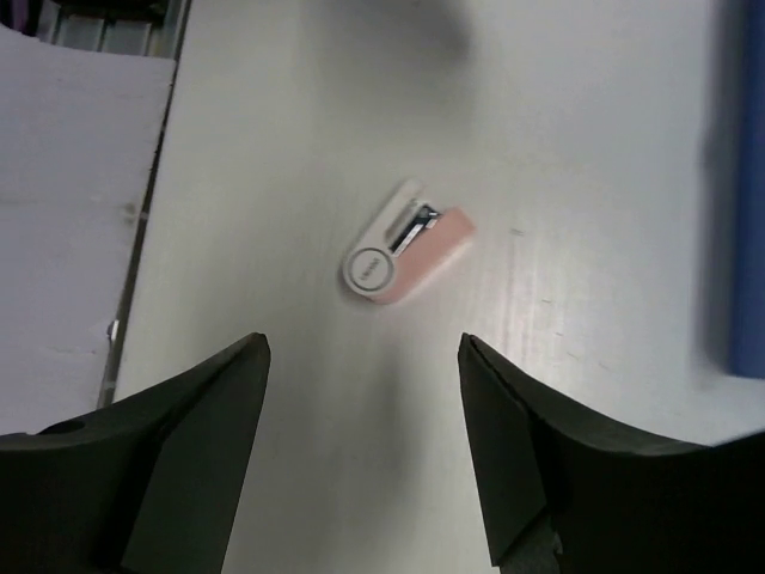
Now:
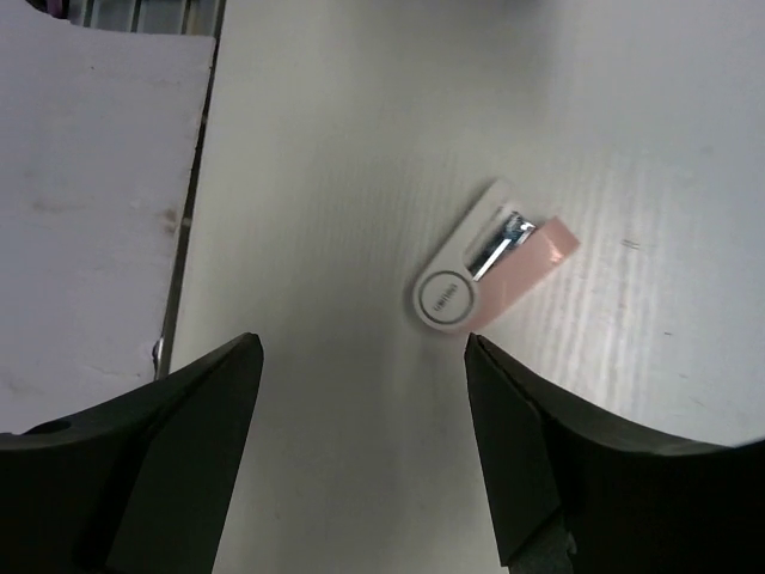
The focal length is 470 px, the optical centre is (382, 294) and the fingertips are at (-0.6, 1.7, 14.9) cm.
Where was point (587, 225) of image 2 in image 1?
[482, 215]
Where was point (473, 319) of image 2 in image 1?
[393, 288]
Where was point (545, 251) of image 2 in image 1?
[449, 235]
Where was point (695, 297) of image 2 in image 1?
[565, 272]
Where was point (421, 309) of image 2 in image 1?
[350, 279]
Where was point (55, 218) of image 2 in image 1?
[16, 210]
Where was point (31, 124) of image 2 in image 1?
out of view
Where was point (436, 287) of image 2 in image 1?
[363, 261]
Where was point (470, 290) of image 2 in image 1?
[389, 263]
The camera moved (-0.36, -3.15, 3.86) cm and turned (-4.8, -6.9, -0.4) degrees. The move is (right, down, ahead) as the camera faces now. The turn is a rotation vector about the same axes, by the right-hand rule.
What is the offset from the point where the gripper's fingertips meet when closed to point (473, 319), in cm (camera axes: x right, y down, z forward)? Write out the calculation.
Match in image 1: (393, 288)
Lens distortion: small
Corrected for the turn = (393, 288) rotated by (4.8, 6.9, 0.4) degrees = (450, 248)
Disparity in y = 248 - 319 = -71 px
Pixels from centre = 248 - 294 = -46 px
Depth = (focal length * move down - pixels from centre * move ahead) / disparity = (470 * (-3.15) - (-46) * 3.86) / (-71) = (-1480.5 - (-177.56)) / (-71) = -1302.94 / (-71) = 18.4 cm
Right of the camera = (x - centre x) * depth / focal length = (473 - 382) * 18.4 / 470 = 3.6 cm
Down from the camera = (y - centre y) * depth / focal length = (319 - 294) * 18.4 / 470 = 1.0 cm
From the fingertips = (right, down, depth) - fingertips = (3.6, 1.0, 18.4) - (-0.6, 1.7, 14.9) = (4.2, -0.7, 3.5) cm
Would the fingertips close on that exact spot? no
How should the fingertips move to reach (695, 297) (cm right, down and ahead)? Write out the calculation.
Match in image 1: (565, 272)
Lens distortion: small
Corrected for the turn = (565, 272) rotated by (4.8, 6.9, 0.4) degrees = (636, 231)
Disparity in y = 231 - 297 = -66 px
Pixels from centre = 231 - 294 = -63 px
Depth = (focal length * move down - pixels from centre * move ahead) / disparity = (470 * (-3.15) - (-63) * 3.86) / (-66) = (-1480.5 - (-243.18)) / (-66) = -1237.32 / (-66) = 18.7 cm
Right of the camera ≈ 12.6 cm
Down from the camera ≈ 0.1 cm
From the fingertips = (right, down, depth) - fingertips = (12.6, 0.1, 18.7) - (-0.6, 1.7, 14.9) = (13.2, -1.6, 3.8) cm
Would the fingertips close on that exact spot? no
